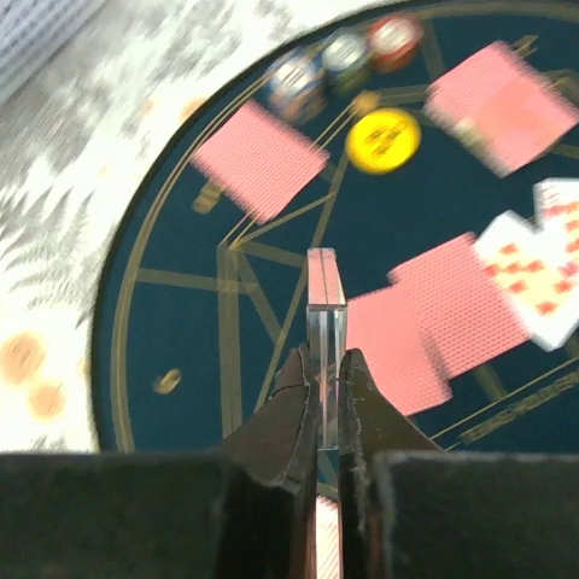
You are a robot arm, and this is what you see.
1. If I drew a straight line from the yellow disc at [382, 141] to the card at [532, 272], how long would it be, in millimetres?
Approximately 150 mm
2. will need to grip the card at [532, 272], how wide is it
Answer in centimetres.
Approximately 4.9 cm
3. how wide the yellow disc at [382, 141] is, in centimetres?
Approximately 6.0 cm
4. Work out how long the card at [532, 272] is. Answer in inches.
Approximately 3.7 in
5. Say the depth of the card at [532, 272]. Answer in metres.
Approximately 0.371 m
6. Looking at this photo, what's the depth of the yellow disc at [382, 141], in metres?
Approximately 0.407 m
